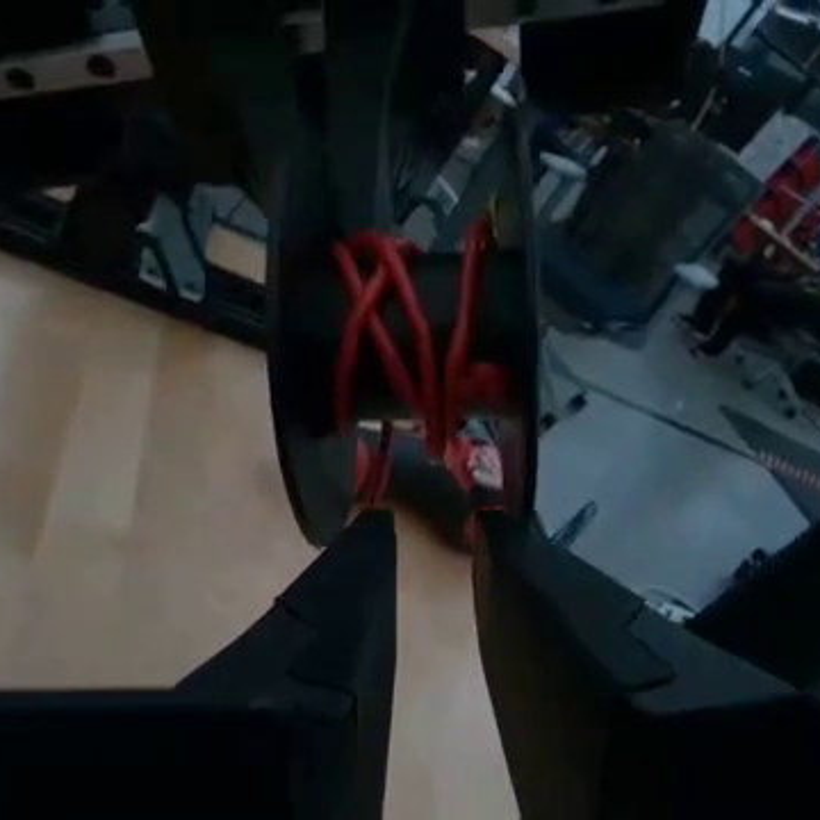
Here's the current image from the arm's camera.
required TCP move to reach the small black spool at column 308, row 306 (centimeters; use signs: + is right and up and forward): [-1.9, 3.1, 1.6]
